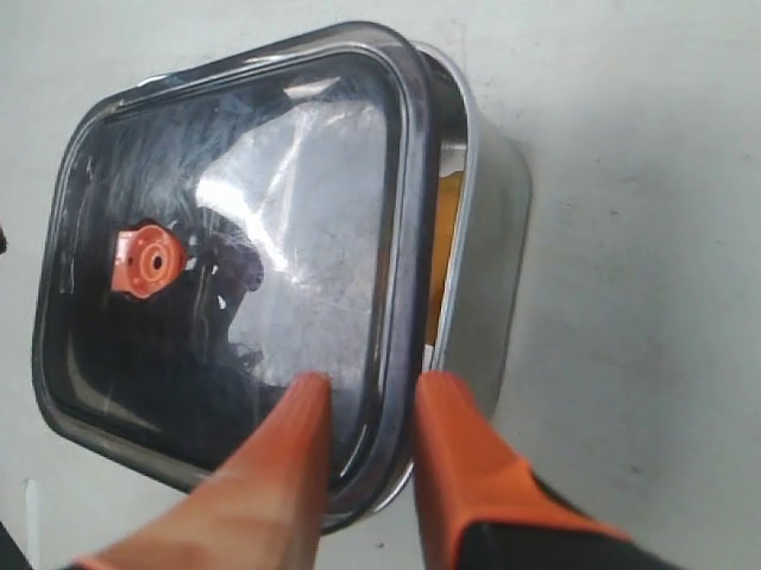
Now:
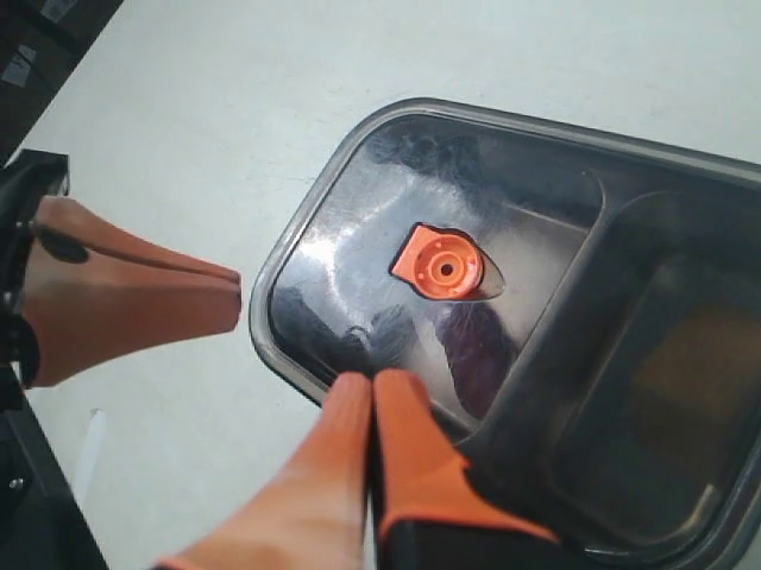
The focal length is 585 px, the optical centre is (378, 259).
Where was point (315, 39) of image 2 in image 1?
[100, 39]
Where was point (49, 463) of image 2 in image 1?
out of view
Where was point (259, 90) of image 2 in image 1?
[70, 112]
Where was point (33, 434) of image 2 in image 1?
out of view
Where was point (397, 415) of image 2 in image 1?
on the gripper
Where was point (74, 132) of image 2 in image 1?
out of view
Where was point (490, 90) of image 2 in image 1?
[247, 27]
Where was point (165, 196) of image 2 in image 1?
[26, 252]
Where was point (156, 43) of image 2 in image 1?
out of view
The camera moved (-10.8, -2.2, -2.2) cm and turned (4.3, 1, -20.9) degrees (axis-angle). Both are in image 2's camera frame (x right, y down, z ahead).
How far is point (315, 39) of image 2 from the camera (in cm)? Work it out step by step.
Match in image 1: (100, 39)
Lens distortion: small
Without the rotation = (100, 39) rotated by (-4.3, -1, 20.9) degrees = (183, 2)
Shift in x = 183 − 315 = -132 px
Pixels from centre = 183 − 378 = -195 px
Depth = (focal length × move right − pixels from centre × move ahead) ÷ shift = (585 × (-10.8) − (-195) × (-2.2)) ÷ (-132) = (-6318 − 429) ÷ (-132) = -6747 ÷ (-132) = 51.1 cm
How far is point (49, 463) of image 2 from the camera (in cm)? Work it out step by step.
Match in image 1: out of view, so can't triangulate
Estimated depth ≈ 45.3 cm
